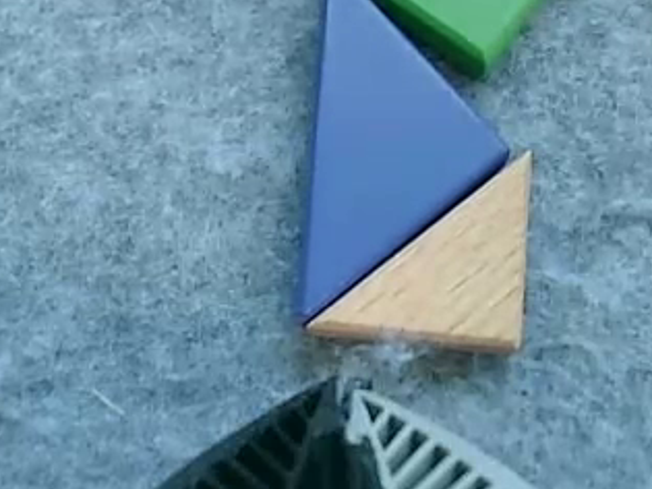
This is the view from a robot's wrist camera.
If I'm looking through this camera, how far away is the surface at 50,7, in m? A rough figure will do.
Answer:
0.16 meters.
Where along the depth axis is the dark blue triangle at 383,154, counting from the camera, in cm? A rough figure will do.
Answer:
15 centimeters.
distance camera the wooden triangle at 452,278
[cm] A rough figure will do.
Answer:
14 centimeters.
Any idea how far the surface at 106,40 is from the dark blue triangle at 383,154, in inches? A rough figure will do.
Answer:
2 inches.
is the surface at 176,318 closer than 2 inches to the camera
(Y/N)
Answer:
N.
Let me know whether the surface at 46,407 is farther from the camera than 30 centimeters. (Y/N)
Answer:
N.
